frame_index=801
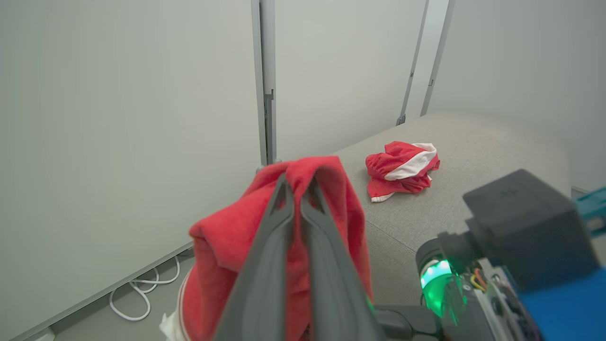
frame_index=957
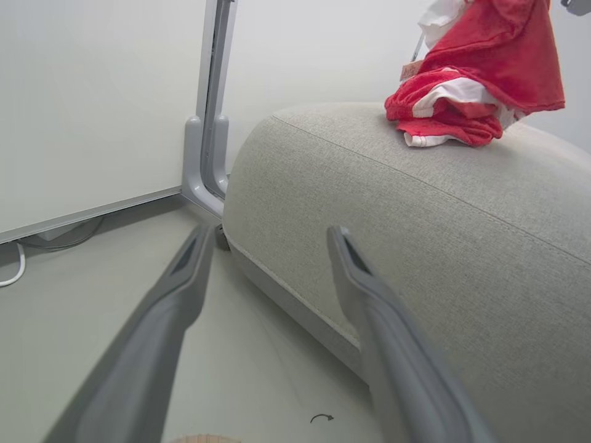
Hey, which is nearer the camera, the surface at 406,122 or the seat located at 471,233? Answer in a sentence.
The seat located at 471,233 is closest.

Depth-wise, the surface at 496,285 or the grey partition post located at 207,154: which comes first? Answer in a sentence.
The closer one is the surface at 496,285.

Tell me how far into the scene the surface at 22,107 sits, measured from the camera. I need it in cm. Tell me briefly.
38.3 cm or so.

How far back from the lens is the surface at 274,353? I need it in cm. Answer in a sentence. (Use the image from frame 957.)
It's about 48.3 cm away.

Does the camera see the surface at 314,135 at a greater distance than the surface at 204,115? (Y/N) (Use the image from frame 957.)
N.

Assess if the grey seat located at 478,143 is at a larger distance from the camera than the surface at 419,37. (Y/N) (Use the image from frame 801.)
N.

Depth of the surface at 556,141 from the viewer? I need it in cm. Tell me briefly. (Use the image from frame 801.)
Roughly 84.8 cm.

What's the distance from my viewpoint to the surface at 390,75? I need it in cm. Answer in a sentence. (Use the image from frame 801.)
It's about 122.1 cm away.

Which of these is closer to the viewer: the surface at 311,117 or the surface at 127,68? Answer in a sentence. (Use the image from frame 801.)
The nearer one is the surface at 127,68.

